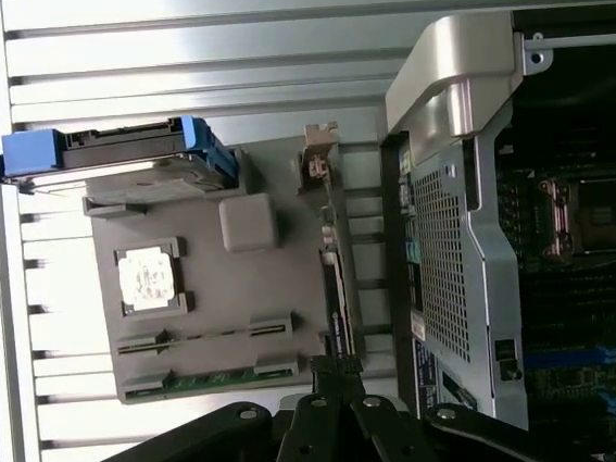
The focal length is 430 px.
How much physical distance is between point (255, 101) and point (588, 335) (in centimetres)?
34.5

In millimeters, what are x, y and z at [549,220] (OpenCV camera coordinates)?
(202, -9, 355)

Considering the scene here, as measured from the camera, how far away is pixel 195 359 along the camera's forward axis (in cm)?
36.0

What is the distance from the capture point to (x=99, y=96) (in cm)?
37.3

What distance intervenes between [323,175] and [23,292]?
0.28 meters

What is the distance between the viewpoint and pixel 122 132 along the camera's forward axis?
219 mm

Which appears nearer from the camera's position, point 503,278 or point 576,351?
point 503,278

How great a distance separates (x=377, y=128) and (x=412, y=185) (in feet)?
0.21

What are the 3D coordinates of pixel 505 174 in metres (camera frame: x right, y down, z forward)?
(0.165, -0.047, 0.355)

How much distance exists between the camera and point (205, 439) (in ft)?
0.29

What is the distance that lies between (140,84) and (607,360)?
1.498 ft

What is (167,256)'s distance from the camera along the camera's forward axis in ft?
1.15

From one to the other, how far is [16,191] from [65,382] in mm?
172

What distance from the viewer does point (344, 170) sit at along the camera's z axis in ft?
1.23

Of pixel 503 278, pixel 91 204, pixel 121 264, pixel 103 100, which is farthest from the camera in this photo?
pixel 103 100

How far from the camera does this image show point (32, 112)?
14.63 inches

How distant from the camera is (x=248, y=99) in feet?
1.23

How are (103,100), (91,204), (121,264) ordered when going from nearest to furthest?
(91,204) → (121,264) → (103,100)

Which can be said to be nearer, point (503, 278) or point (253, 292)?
point (503, 278)

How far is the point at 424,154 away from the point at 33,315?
0.35 metres

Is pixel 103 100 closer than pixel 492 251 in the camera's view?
No

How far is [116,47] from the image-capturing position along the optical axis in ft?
1.23

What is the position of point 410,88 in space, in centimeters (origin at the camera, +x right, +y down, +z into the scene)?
(6.0, -8.3, 25.1)
